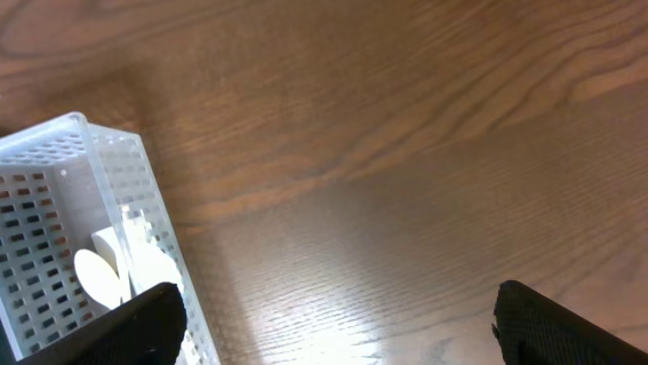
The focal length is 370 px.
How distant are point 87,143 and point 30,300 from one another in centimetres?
15.6

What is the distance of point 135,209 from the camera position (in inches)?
12.83

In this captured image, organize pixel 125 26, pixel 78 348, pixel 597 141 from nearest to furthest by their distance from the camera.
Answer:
pixel 78 348, pixel 597 141, pixel 125 26

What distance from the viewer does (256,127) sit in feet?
1.198

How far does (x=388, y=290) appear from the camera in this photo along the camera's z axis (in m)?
0.367

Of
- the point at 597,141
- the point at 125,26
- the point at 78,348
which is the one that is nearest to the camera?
the point at 78,348

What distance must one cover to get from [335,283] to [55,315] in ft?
0.853

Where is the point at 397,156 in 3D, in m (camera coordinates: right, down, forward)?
(0.071, -0.025, 0.355)

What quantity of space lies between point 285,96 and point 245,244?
0.152m

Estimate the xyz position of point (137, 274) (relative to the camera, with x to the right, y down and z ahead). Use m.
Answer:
(-0.147, 0.072, 0.297)

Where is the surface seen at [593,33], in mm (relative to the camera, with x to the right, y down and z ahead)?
(249, -137, 331)

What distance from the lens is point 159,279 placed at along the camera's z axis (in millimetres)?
336

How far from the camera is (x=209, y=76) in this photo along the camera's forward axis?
1.198 ft

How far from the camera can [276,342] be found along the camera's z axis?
0.381 metres

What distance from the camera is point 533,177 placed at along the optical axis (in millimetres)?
346

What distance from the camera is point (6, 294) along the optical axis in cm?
31.0

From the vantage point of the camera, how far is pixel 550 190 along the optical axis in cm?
34.5

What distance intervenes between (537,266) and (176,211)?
1.180ft

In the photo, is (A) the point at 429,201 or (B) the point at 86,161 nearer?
(A) the point at 429,201

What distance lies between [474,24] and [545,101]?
98 mm

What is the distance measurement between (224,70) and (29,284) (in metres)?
0.261

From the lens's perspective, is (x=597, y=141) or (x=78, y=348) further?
(x=597, y=141)
